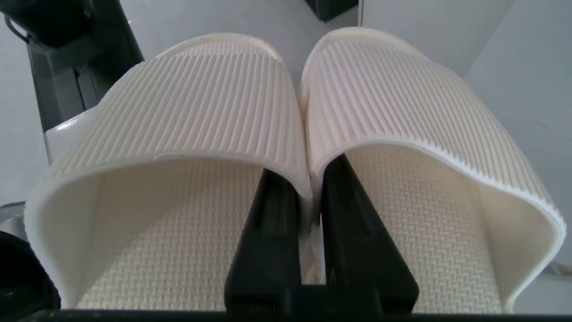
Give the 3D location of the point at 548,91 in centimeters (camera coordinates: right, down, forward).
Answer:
(29.9, -7.9, 33.0)

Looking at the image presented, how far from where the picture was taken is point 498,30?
1.114ft

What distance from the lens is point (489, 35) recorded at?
0.354 m

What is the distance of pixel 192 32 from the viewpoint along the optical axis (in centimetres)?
105.2

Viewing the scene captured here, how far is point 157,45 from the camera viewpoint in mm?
1076

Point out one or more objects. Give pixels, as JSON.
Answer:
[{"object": "white slippers", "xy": [206, 116]}]

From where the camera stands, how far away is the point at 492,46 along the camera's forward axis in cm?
35.7

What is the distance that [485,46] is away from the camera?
36.6 centimetres

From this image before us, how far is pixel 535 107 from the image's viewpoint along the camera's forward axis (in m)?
0.354

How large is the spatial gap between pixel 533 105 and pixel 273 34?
2.534ft

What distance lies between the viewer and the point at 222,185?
13.2cm

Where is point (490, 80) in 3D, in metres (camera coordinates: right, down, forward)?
(0.274, -0.109, 0.388)
